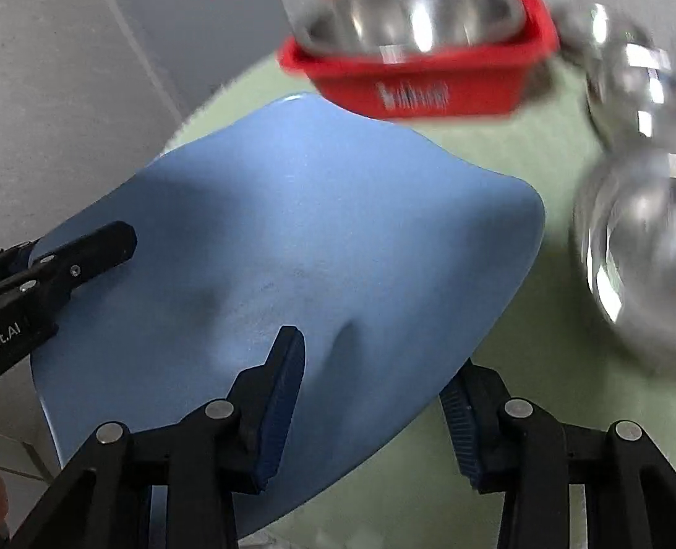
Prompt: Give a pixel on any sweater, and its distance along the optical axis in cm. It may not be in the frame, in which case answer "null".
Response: null

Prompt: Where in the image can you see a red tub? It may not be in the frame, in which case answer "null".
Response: (423, 79)

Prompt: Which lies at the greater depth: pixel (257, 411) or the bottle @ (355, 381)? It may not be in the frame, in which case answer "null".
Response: null

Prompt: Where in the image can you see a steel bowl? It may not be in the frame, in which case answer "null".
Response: (410, 11)

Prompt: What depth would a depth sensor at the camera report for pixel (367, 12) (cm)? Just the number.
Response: 31.9

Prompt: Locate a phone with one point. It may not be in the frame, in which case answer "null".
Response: null

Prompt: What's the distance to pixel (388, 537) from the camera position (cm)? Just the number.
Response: 16.5

